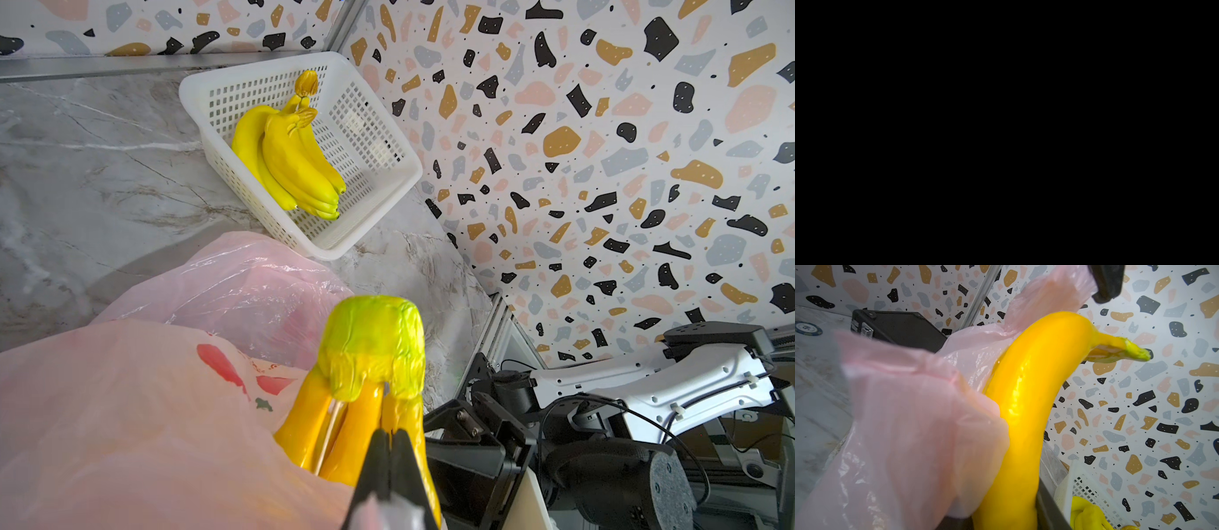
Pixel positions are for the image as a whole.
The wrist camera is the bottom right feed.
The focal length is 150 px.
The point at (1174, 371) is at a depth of 420 millimeters.
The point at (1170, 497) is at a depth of 452 millimeters.
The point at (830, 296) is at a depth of 409 millimeters.
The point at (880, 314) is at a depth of 378 millimeters.
